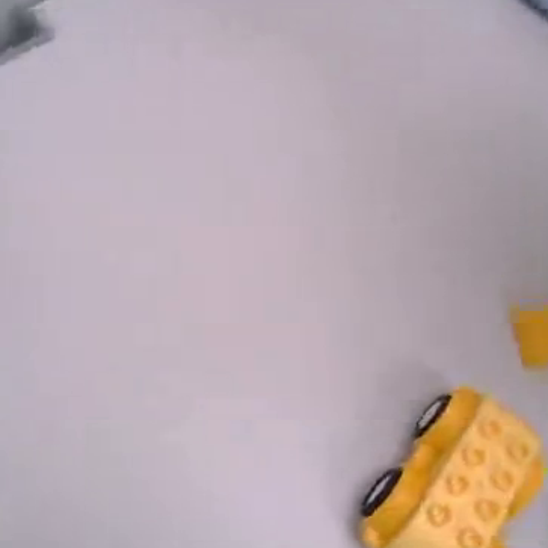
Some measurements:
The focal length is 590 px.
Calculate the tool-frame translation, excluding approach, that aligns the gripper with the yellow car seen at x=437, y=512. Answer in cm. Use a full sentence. To line the gripper up with the yellow car seen at x=437, y=512 in its own frame, it should move 7.2 cm right and 12.5 cm down.
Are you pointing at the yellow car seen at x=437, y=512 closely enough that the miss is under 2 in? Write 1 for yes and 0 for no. 0
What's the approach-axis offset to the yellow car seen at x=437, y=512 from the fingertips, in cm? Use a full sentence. Along where the gripper points, the separation between its tips and the yellow car seen at x=437, y=512 is 10.9 cm.
